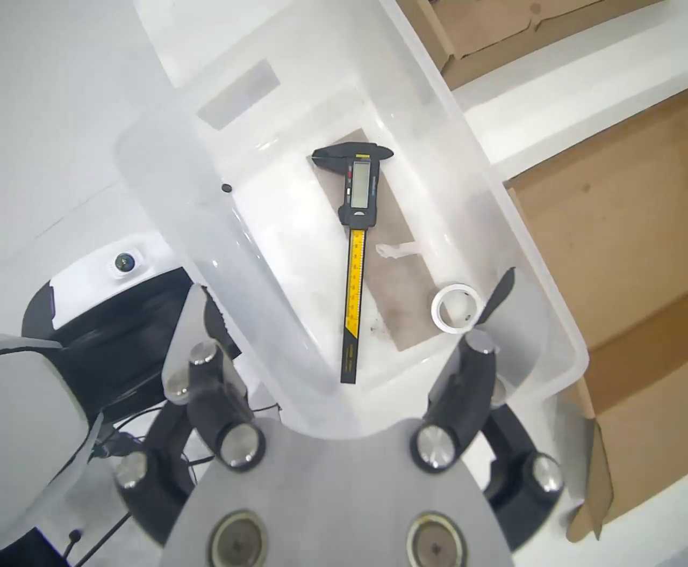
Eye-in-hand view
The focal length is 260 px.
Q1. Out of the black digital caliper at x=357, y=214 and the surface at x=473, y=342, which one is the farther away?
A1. black digital caliper at x=357, y=214

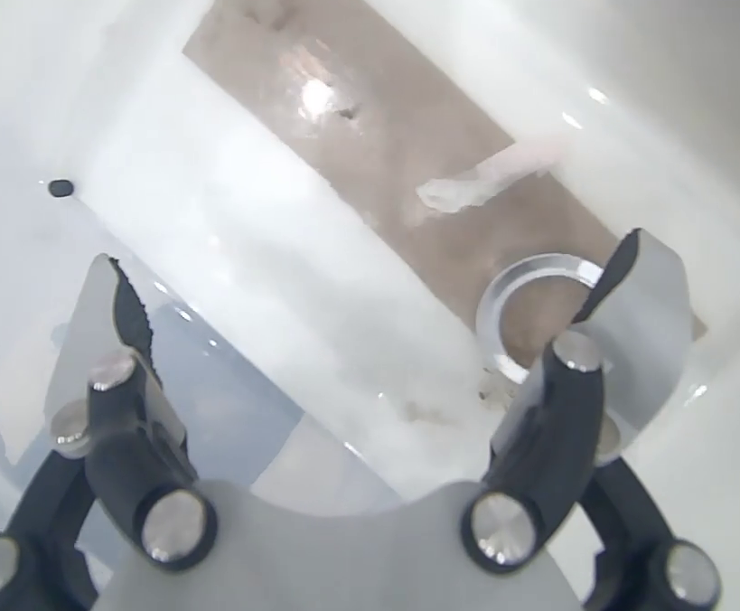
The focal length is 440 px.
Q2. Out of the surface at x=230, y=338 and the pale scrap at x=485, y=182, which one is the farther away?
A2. surface at x=230, y=338

